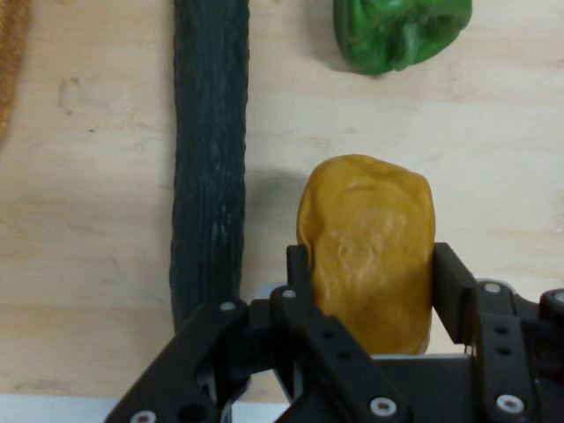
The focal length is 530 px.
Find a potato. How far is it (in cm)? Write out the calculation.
Position in the image: (366, 237)
Edges: (308, 251), (431, 257)
Span in pixels = √((431 - 308)² + (257 - 251)²) = 123 px
Real span ≈ 4.2 cm
Distance = focal length × real span / span in pixels = 530 × 4.2 / 123 = 18.1 cm
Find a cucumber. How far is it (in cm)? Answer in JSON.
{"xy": [210, 159], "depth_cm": 25.6}
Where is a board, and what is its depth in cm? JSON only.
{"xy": [88, 221], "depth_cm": 28.4}
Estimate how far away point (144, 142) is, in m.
0.292
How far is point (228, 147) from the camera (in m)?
0.259
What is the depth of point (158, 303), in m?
0.279
